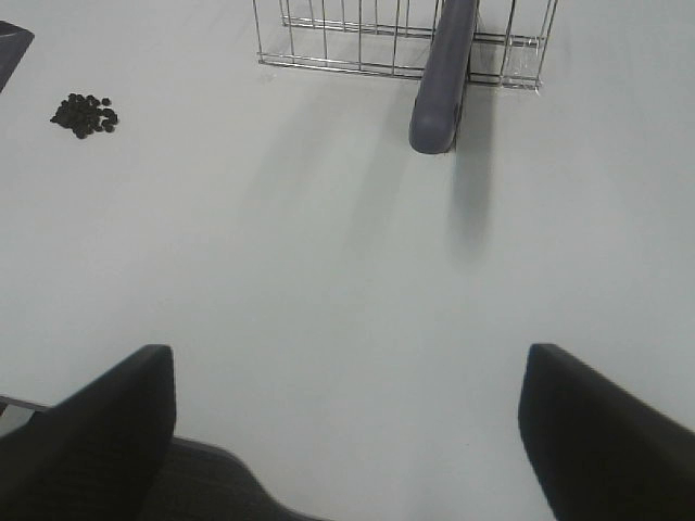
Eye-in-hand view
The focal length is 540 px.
In this image, which is closer: the spot at pixel (545, 337) or the spot at pixel (172, 152)? Use a full sentence.

Checking the spot at pixel (545, 337) against the spot at pixel (172, 152), the one with less depth is the spot at pixel (545, 337).

In terms of distance to the camera, which is greater: the spot at pixel (220, 318) or the spot at pixel (667, 94)? Use a full sentence.

Measured from the camera, the farther of the spot at pixel (220, 318) and the spot at pixel (667, 94) is the spot at pixel (667, 94).

Which has more distance from the camera: the spot at pixel (77, 480) or the spot at pixel (441, 93)? Use a full sentence.

Comparing the spot at pixel (441, 93) with the spot at pixel (77, 480), the object at greater depth is the spot at pixel (441, 93).

i need the depth for the spot at pixel (534, 258)
Use a full sentence.

From the viewpoint of this photo, the spot at pixel (534, 258) is 0.418 meters away.

